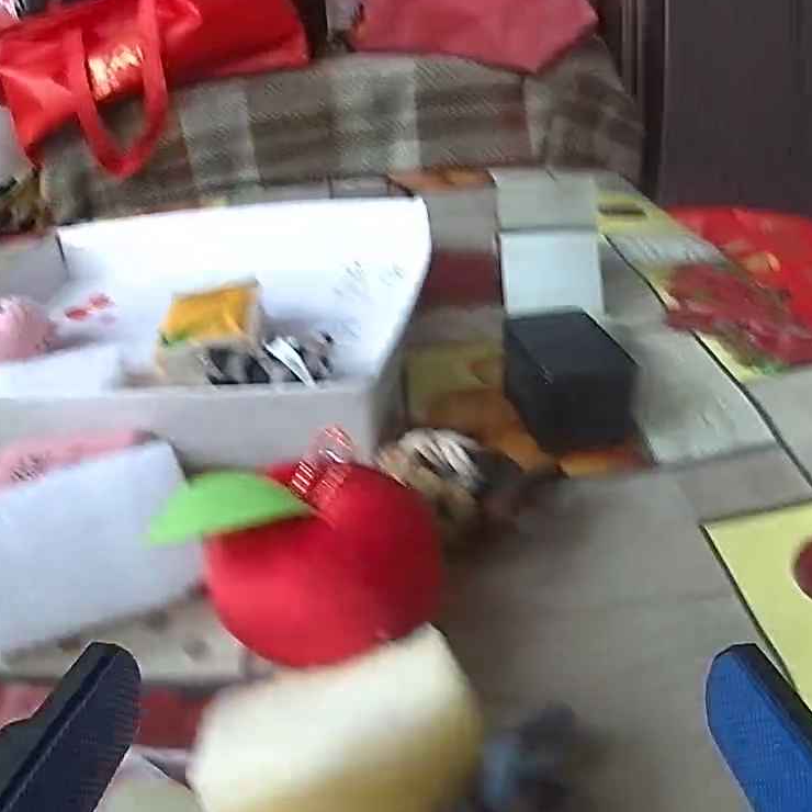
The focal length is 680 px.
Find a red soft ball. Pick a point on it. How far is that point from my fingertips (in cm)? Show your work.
Where the fingertips would meet: at (431, 637), depth ≈ 12.9 cm
Red soft ball: at (324, 587), depth ≈ 16.2 cm
Forward = object depth - fingertip depth = 16.2 - 12.9 = 3.3 cm
Right of the fingertips ≈ -2.6 cm
Down from the fingertips ≈ -0.3 cm
Straight-line distance = √(forward² + right² + down²) = √(3.3² + (-2.6)² + (-0.3)²) = 4.2 cm
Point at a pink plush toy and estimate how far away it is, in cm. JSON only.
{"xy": [7, 329], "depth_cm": 32.4}
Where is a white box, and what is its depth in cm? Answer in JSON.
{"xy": [336, 264], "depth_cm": 44.9}
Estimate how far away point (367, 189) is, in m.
0.618
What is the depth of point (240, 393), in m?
0.252
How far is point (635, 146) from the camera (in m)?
0.706
